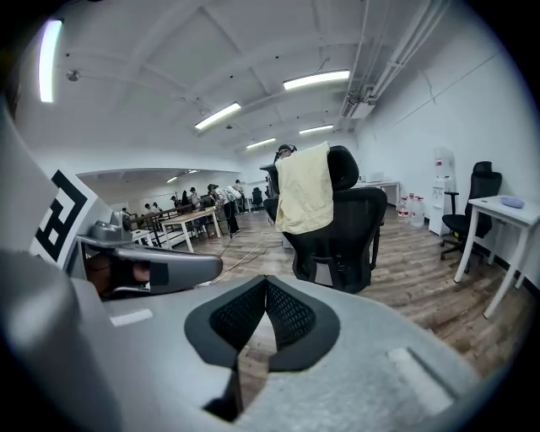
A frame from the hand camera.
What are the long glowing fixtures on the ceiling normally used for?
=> Lighting the room
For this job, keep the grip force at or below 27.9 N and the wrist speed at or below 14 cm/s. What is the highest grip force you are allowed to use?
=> 27.9 N
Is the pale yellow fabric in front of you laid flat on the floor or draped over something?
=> Draped over something
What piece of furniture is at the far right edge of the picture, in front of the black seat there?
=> A white table
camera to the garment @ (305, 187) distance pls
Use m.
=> 0.28 m.
